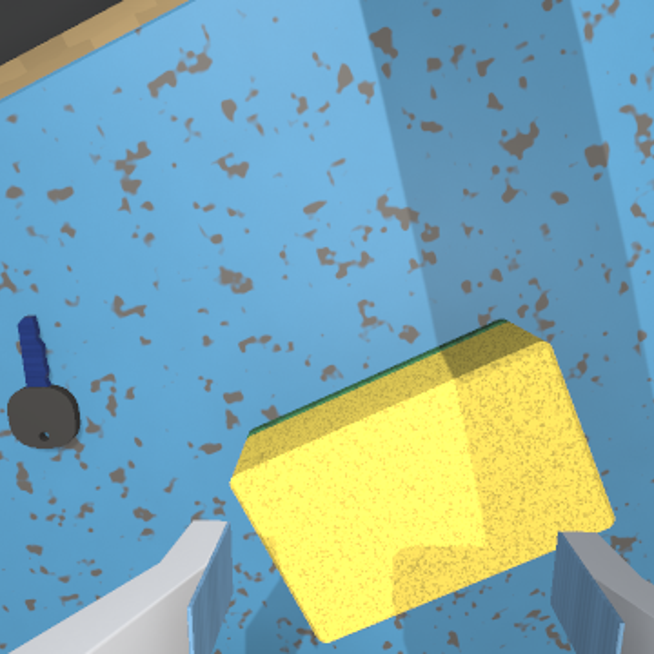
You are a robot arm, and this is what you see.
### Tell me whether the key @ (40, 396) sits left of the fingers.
yes

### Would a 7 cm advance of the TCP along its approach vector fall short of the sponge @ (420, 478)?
no

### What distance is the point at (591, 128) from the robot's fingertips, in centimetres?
16.1 cm in a straight line.

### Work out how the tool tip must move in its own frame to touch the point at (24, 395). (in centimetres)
13.7 cm left, 2.4 cm up and 6.0 cm forward, relative to the hand.

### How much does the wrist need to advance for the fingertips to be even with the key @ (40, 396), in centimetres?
6.0 cm.

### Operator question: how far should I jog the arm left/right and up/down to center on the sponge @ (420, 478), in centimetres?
Roughly 1.2 cm right and 0.5 cm up.

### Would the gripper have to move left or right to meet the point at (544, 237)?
Right for the point at (544, 237).

